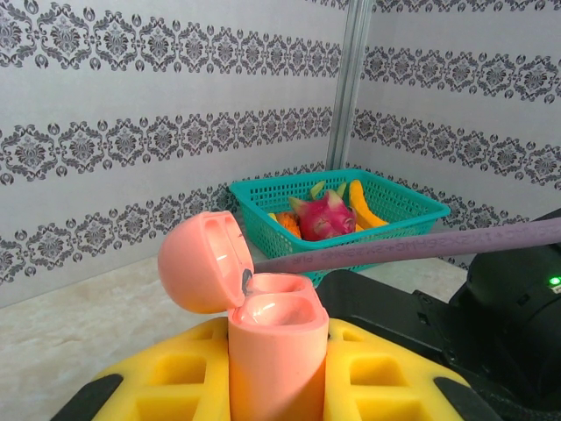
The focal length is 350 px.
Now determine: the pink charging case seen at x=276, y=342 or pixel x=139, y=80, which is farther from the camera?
That would be pixel x=139, y=80.
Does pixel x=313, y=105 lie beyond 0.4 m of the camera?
yes
